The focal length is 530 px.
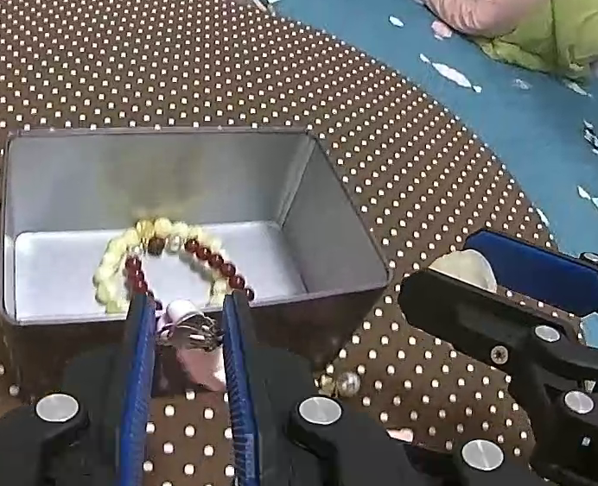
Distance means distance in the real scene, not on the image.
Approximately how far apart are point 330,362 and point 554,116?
1.269 meters

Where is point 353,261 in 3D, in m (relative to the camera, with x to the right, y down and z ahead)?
(0.024, 0.009, 0.236)

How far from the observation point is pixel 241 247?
0.287 metres

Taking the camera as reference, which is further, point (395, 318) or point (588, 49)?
point (588, 49)

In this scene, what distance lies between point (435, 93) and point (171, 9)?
0.815 metres

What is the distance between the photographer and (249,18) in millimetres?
479

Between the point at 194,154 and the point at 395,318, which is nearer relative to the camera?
the point at 194,154

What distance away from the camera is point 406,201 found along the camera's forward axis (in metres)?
0.361

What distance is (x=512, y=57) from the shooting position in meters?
1.411

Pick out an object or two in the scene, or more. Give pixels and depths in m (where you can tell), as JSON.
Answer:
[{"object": "pale yellow bead bracelet", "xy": [116, 261]}, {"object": "metal clasp", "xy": [191, 334], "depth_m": 0.133}, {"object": "grey metal box", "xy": [327, 200], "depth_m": 0.253}, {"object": "bed", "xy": [449, 45], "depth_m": 1.368}, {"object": "dark red bead bracelet", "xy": [217, 266]}]

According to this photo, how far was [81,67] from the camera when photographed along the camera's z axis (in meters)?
0.356

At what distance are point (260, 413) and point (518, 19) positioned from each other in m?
1.543

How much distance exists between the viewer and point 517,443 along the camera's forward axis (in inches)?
10.10

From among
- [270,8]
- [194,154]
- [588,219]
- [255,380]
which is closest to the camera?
[255,380]

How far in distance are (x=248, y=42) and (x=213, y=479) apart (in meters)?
0.367

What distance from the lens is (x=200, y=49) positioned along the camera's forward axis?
1.364ft

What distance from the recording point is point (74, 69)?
35.1 cm

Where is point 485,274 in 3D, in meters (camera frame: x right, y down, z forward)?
(0.067, 0.013, 0.184)
